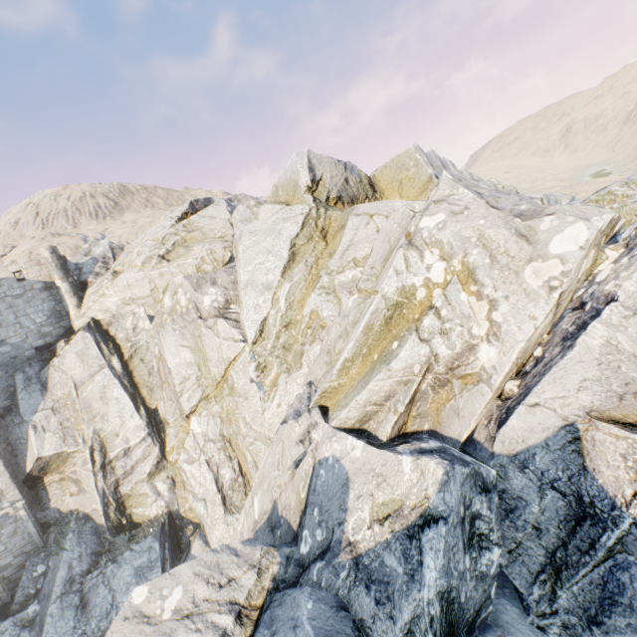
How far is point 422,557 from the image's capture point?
188 inches

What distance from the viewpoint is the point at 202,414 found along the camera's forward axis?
16.3 meters

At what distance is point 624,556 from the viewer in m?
4.42

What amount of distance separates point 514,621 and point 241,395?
12.0 metres

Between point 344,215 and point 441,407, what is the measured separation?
1057 centimetres

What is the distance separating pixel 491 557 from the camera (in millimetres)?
4914

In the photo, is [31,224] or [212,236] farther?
[31,224]

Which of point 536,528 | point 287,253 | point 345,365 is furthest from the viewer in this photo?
point 287,253

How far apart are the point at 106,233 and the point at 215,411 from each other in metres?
64.7

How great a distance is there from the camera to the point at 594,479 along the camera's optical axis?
500 centimetres

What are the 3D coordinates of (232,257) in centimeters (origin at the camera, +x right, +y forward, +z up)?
(-546, 2020, 388)

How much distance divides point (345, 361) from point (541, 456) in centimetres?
496

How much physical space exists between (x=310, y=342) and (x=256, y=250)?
5.96 meters

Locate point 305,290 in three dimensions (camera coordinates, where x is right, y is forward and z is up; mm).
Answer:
(-633, 15000, 1336)

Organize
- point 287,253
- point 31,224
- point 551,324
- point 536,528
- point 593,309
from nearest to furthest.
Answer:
point 536,528 < point 593,309 < point 551,324 < point 287,253 < point 31,224

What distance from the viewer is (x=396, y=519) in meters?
5.66

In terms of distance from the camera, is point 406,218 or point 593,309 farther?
point 406,218

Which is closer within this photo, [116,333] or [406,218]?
[406,218]

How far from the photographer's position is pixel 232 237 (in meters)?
20.7

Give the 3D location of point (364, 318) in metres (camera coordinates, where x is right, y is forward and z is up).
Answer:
(1.27, 8.71, -0.01)

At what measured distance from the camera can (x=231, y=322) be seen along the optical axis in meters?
15.9

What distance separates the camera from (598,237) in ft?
21.9

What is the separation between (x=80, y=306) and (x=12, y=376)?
602 centimetres
